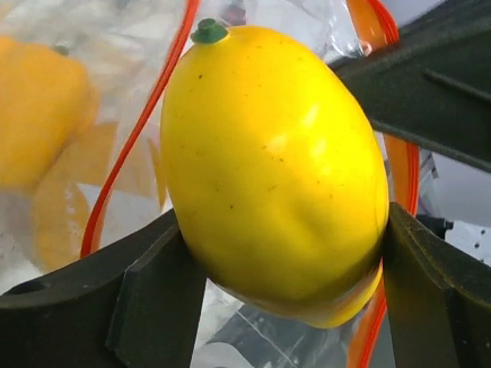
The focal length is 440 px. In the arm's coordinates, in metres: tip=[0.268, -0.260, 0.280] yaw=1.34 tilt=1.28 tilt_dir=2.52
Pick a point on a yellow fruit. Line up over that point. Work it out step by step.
Yellow fruit: at (275, 173)
Spot straight below the gripper: (17, 231)
Offset right in the picture: about -0.048 m, ignoring height (the point only appears right of the landing spot because of the viewpoint)
Offset up in the picture: about 0.002 m
Picture right, in the arm's axes = (cos(yaw), sin(yaw)) = (cos(1.34), sin(1.34)) = (0.229, 0.973)
Picture up, in the arm's axes = (-sin(yaw), cos(yaw)) = (-0.973, 0.229)
Move = offset right * picture right + offset up * picture up = -0.048 * (0.229, 0.973) + 0.002 * (-0.973, 0.229) = (-0.013, -0.046) m
Target = tip + move = (0.268, -0.260) + (-0.013, -0.046) = (0.255, -0.306) m
Distance to move = sqrt((-0.013)^2 + (-0.046)^2) = 0.048 m
Lined up before moving (within 0.02 m)? 0.048 >= 0.02, so no
